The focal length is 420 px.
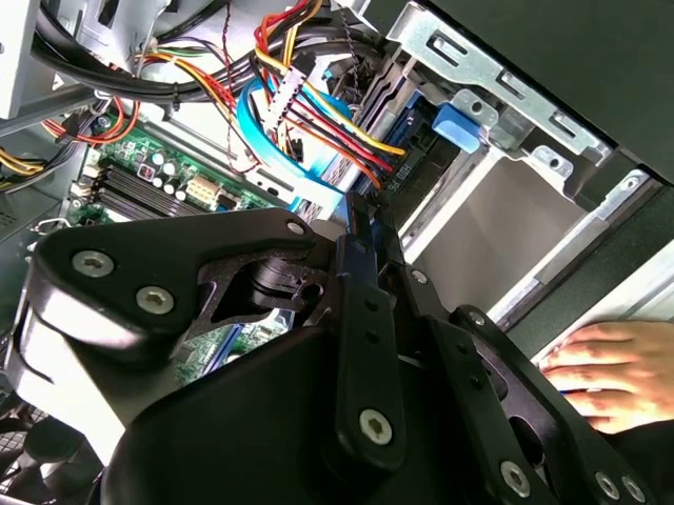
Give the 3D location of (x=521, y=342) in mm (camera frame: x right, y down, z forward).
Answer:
(77, 38, 170)

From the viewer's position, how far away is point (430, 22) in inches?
4.66

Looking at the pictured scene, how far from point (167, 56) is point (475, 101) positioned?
0.174 meters

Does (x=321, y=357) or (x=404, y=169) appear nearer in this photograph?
(x=321, y=357)

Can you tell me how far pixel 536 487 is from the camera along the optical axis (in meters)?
0.067

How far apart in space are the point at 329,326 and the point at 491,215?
18.9cm

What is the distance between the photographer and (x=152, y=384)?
0.071 metres

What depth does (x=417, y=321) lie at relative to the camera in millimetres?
107

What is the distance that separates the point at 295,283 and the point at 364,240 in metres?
0.026

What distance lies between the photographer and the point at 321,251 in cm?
12.2

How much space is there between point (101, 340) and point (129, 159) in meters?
0.272

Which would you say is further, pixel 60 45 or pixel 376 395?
pixel 60 45

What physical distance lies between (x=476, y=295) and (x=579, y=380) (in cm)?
22.3

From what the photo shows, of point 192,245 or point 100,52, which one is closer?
point 192,245

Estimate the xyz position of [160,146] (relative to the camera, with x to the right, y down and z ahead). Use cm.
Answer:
(-12.5, -7.4, 29.6)

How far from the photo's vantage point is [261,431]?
0.064m

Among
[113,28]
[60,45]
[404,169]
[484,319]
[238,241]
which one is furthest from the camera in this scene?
[113,28]

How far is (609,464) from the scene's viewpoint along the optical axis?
0.282ft

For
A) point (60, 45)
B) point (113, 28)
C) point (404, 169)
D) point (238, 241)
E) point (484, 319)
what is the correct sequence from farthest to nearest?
point (113, 28) → point (60, 45) → point (404, 169) → point (484, 319) → point (238, 241)

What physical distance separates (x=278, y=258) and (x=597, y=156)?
0.369ft

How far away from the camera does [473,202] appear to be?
0.280 meters

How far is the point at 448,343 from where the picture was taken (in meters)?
0.095

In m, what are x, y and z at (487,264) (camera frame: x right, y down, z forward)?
(0.083, 0.008, 0.228)
